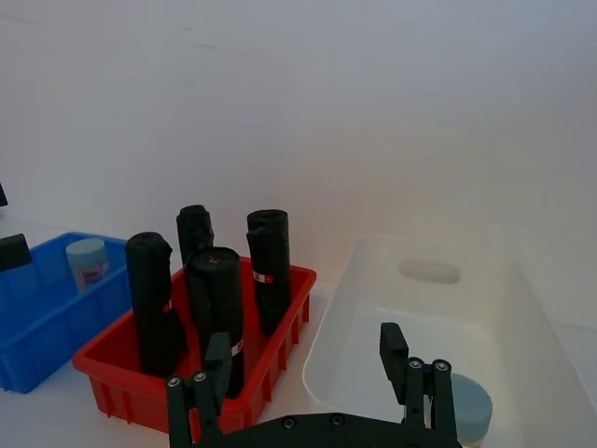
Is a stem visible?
No
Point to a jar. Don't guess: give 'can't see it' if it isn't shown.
(463, 406)
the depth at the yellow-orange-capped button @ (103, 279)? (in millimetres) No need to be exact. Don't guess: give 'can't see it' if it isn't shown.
can't see it
